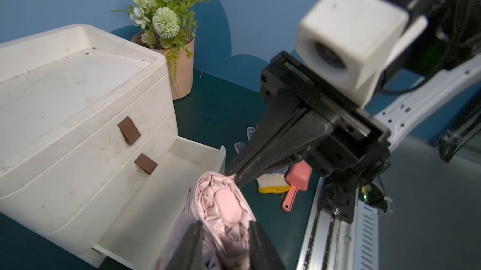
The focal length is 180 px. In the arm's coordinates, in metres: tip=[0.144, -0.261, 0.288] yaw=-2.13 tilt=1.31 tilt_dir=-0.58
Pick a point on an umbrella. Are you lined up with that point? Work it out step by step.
Umbrella: at (224, 205)
Where the gripper would land if it went straight down: (225, 224)
Offset right in the picture ≈ 0.000 m
Offset up in the picture ≈ 0.008 m
Picture right, in the arm's axes = (cos(yaw), sin(yaw)) = (cos(-2.13), sin(-2.13)) = (-0.531, -0.848)
Picture up, in the arm's axes = (-sin(yaw), cos(yaw)) = (0.848, -0.531)
Move = offset right * picture right + offset up * picture up = 0.000 * (-0.531, -0.848) + 0.008 * (0.848, -0.531) = (0.007, -0.004) m
New position = tip + move = (0.144, -0.261) + (0.007, -0.004) = (0.151, -0.265) m
Length of the move = sqrt(0.007^2 + (-0.004)^2) = 0.008 m
Lined up (within 0.02 m)? 0.008 < 0.02, so yes
